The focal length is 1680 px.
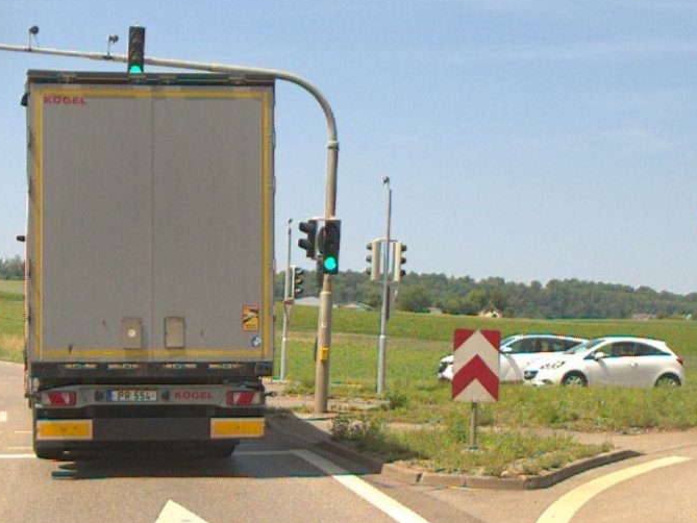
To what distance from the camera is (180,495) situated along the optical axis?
50.9 ft

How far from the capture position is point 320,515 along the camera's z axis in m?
14.1

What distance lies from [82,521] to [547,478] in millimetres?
5298

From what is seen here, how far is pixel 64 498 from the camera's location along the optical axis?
15.0 m

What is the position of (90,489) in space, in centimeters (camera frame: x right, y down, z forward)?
(-251, 211, 1618)

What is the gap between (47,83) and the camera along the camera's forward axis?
16557 millimetres

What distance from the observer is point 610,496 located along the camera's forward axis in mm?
16011

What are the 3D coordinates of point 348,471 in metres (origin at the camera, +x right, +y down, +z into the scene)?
(0.00, 2.13, 17.93)

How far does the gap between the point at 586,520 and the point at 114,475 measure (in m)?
5.23

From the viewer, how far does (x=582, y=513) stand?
14695 millimetres

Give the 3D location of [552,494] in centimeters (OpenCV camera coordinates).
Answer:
(189, 208, 1588)

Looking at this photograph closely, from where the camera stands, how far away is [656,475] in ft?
60.0

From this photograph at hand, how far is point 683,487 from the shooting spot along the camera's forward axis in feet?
56.7

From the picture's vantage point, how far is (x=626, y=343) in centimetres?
4290
